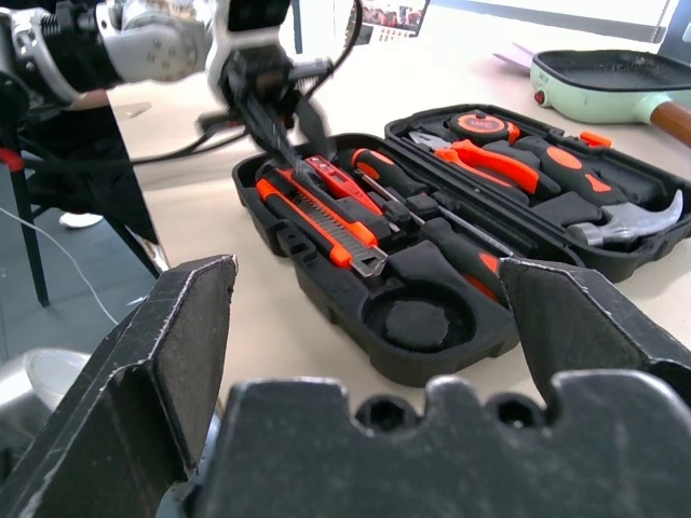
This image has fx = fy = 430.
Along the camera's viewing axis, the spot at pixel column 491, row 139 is 0.40 m out.
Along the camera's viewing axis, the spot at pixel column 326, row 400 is 0.05 m out.
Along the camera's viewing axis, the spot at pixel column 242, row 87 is 0.28 m out.
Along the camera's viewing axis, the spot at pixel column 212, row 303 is 0.08 m out.
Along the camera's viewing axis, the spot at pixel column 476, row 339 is 0.20 m out.
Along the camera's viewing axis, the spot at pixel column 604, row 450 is 0.04 m out.
